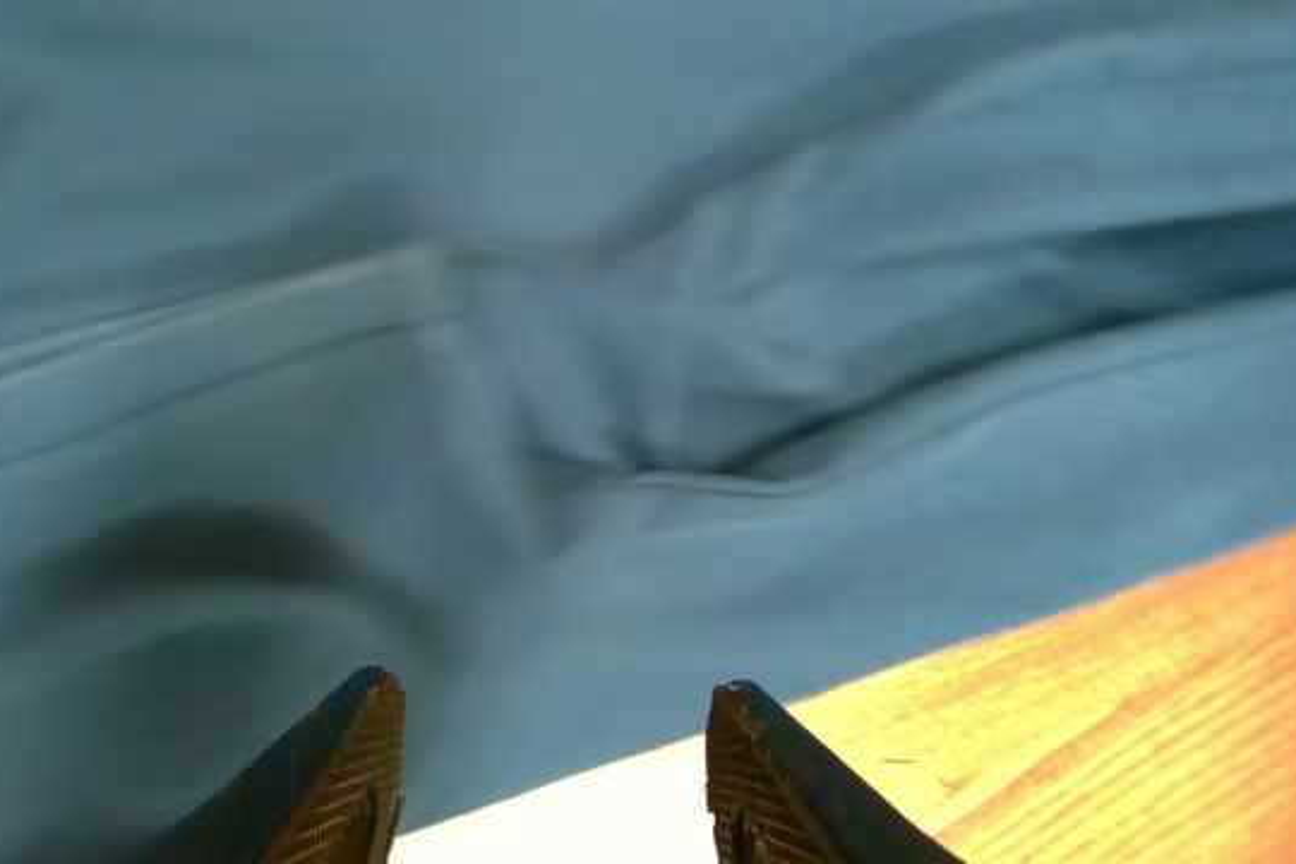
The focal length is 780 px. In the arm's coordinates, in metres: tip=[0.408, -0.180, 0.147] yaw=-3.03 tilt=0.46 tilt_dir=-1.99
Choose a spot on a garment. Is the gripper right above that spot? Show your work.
Garment: at (589, 358)
Spot straight below the gripper: (437, 508)
Gap right in the image ≈ 0.048 m
Gap up in the image ≈ 0.047 m
Image right, in the arm's axes = (cos(yaw), sin(yaw)) = (cos(-3.03), sin(-3.03)) = (-0.994, -0.111)
Image up, in the arm's axes = (-sin(yaw), cos(yaw)) = (0.111, -0.994)
Move = gap right × image right + gap up × image up = 0.048 × (-0.994, -0.111) + 0.047 × (0.111, -0.994) = (-0.042, -0.052) m
Target = tip + move = (0.408, -0.180) + (-0.042, -0.052) = (0.366, -0.232) m
Length of the move = √((-0.042)² + (-0.052)²) = 0.067 m
Lined up (within 0.02 m)? 0.067 ≥ 0.02, so no
